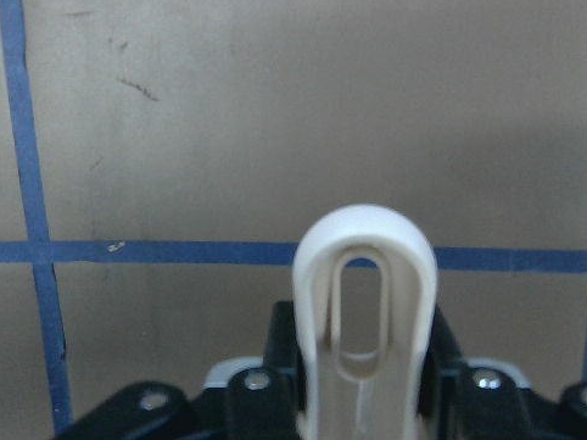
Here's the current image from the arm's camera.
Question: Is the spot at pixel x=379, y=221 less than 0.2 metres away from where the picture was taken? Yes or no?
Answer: Yes.

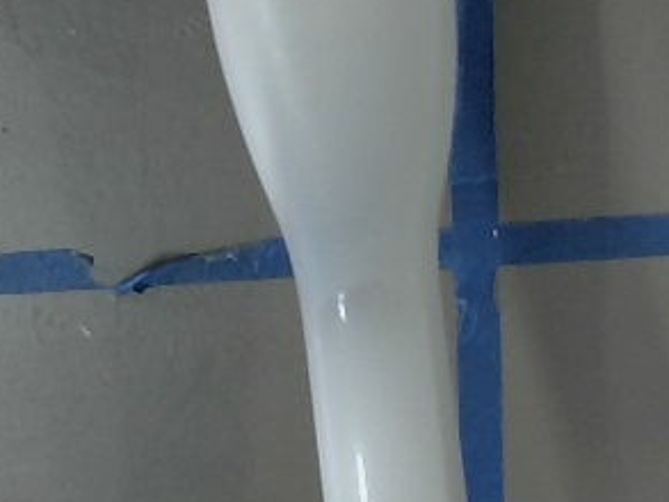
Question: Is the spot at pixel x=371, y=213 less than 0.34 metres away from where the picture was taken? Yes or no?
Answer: Yes.

